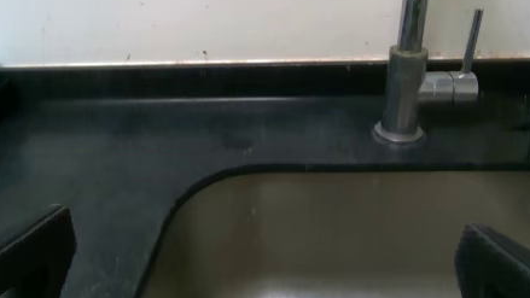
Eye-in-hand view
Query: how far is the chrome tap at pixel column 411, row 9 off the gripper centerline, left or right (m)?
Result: right: 0.127 m
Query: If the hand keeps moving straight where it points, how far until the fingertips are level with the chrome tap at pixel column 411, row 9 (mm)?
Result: 287 mm
